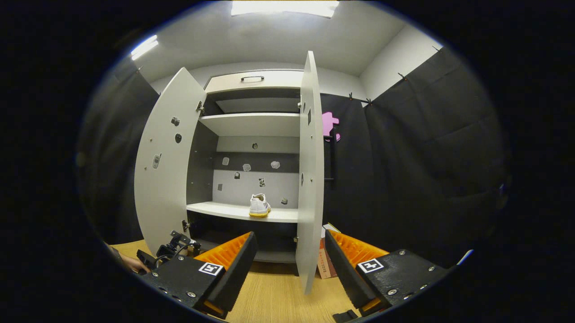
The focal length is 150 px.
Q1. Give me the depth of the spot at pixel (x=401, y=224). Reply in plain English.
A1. The camera is 60.8 centimeters from the spot at pixel (x=401, y=224).

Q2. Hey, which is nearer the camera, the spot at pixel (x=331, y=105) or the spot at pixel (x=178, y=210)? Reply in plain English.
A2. The spot at pixel (x=178, y=210), it seems.

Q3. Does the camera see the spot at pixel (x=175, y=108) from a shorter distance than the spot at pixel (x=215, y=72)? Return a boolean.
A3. true

